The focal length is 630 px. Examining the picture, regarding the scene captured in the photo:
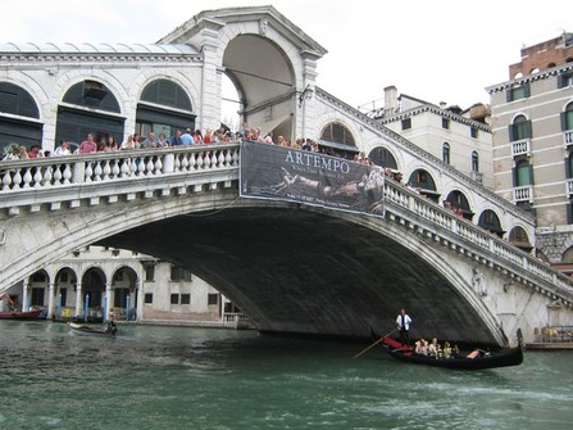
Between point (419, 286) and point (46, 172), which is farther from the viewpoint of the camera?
point (419, 286)

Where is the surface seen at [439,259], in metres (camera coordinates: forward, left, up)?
(19.22, -4.54, -1.34)

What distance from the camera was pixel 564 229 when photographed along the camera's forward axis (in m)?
27.5

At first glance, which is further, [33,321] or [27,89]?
[33,321]

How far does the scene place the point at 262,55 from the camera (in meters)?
20.7

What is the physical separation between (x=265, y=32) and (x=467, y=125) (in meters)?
18.7

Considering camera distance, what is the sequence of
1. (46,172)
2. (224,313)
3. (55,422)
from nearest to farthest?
(55,422) → (46,172) → (224,313)

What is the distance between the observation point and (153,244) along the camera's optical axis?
22.0 meters

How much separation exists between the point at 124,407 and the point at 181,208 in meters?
5.05

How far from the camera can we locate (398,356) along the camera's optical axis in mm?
17912

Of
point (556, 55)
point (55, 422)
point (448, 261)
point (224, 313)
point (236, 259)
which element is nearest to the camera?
point (55, 422)

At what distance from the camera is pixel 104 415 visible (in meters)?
9.97

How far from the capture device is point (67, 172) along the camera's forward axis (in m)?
12.3

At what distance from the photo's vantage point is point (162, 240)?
69.1 ft

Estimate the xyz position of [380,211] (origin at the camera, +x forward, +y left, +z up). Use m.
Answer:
(17.51, -2.55, 0.11)

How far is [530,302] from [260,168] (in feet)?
37.9

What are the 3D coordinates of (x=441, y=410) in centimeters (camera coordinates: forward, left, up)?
(1160, -277, -350)

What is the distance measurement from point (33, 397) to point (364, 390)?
6.68 m

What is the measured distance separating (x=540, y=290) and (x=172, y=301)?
2418 centimetres

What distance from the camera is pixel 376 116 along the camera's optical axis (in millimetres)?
37528

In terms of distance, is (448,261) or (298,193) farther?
(448,261)

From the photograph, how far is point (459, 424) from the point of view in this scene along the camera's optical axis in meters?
10.5

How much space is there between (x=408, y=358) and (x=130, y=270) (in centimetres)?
3061
